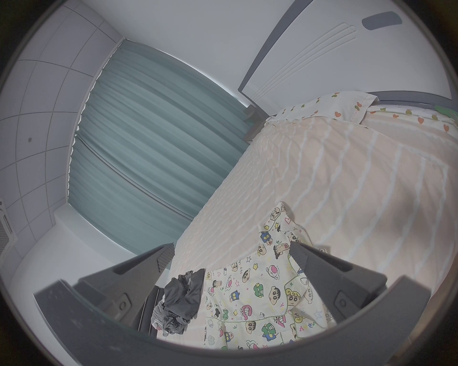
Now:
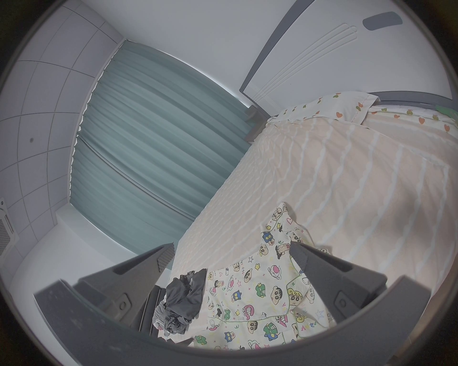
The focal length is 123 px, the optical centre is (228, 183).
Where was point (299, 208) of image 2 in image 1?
[297, 207]
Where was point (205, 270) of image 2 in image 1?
[203, 270]
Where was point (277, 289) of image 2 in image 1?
[275, 290]
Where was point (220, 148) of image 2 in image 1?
[218, 147]
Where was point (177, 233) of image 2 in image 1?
[175, 233]
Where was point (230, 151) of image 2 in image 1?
[229, 151]
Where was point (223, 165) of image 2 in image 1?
[221, 165]
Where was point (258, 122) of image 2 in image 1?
[257, 121]
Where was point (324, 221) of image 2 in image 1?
[322, 221]
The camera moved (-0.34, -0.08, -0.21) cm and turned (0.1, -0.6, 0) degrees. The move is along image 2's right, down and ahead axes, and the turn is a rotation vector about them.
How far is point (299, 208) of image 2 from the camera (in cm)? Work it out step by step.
In image 1: (297, 207)
Lens distortion: too large to triangulate
Estimated depth ~ 37.9 cm
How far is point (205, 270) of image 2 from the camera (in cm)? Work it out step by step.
In image 1: (203, 270)
Lens distortion: too large to triangulate
Estimated depth ~ 60.3 cm
